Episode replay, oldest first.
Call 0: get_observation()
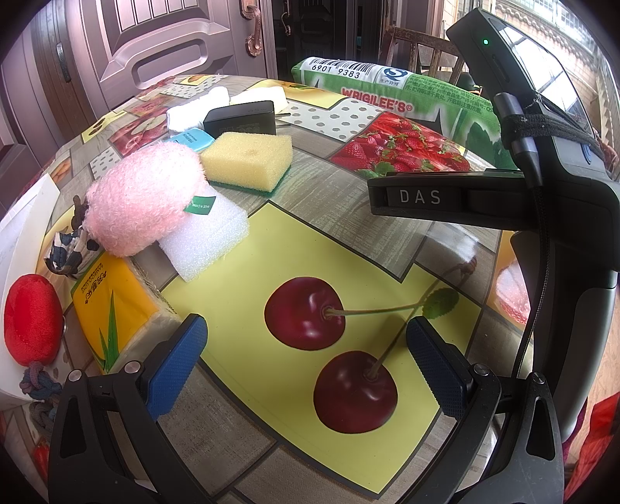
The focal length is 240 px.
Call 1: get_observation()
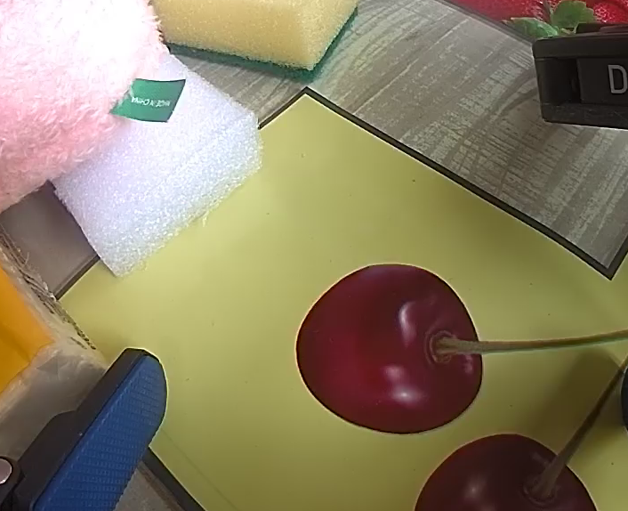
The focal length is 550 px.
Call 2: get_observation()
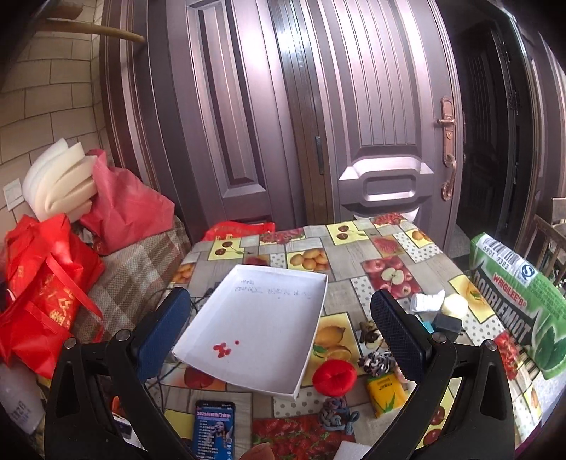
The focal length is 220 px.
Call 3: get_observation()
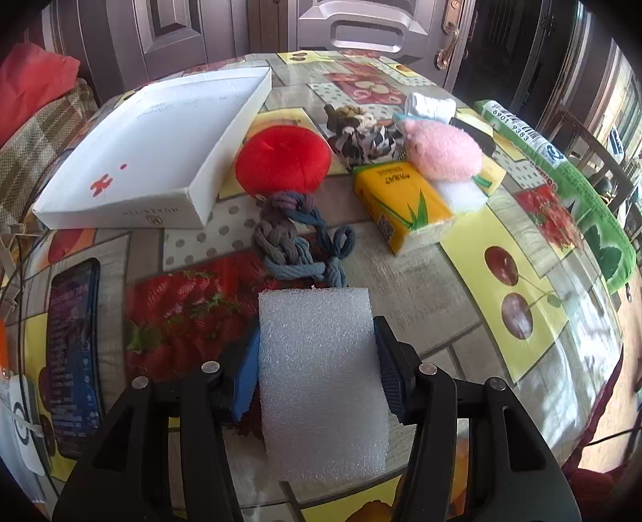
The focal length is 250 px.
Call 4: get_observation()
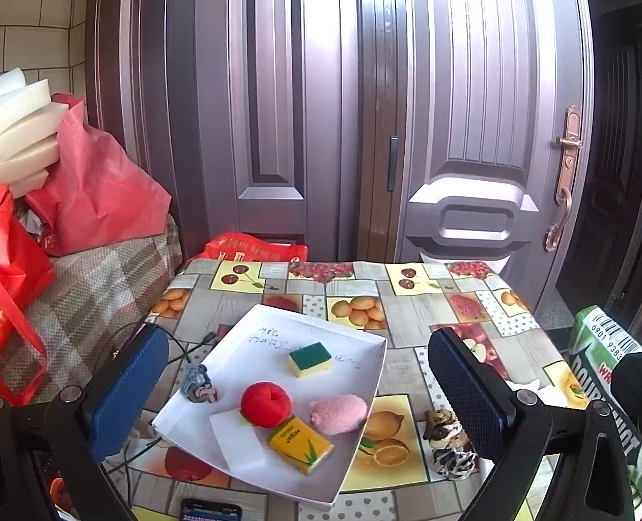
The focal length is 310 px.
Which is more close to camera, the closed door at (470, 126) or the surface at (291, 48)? surface at (291, 48)
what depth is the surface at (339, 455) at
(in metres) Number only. 0.352
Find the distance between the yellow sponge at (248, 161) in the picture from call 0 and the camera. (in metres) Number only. 0.143
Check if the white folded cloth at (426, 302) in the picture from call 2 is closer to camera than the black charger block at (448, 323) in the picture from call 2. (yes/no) no
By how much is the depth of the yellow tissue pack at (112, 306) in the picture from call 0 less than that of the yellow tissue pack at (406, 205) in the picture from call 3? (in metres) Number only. 0.073
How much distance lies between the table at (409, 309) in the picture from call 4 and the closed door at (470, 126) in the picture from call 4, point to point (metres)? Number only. 0.584
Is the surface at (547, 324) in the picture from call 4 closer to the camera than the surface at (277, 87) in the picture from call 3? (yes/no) no
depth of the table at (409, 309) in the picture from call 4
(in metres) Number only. 0.643
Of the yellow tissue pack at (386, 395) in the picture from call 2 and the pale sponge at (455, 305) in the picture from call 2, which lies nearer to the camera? yellow tissue pack
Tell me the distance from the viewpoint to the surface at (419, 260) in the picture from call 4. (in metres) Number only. 1.044
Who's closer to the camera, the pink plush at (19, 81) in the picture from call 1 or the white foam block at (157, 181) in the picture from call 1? pink plush
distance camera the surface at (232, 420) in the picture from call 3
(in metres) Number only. 0.061
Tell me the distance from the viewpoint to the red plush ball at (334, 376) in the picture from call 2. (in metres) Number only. 0.275
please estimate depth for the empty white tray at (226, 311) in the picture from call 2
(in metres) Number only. 0.482
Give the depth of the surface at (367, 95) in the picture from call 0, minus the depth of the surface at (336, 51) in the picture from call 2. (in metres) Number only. -0.165
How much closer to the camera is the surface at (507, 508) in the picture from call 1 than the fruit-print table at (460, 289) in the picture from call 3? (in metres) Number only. 0.062
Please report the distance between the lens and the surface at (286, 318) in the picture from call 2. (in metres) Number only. 0.448
